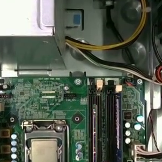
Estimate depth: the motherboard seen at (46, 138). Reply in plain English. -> The camera sees the motherboard seen at (46, 138) at a depth of 24.1 centimeters.
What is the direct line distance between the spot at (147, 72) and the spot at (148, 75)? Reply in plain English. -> The distance from the spot at (147, 72) to the spot at (148, 75) is 2.2 centimeters.
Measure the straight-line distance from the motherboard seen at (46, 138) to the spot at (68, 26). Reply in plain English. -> The straight-line distance between the motherboard seen at (46, 138) and the spot at (68, 26) is 13.6 centimeters.
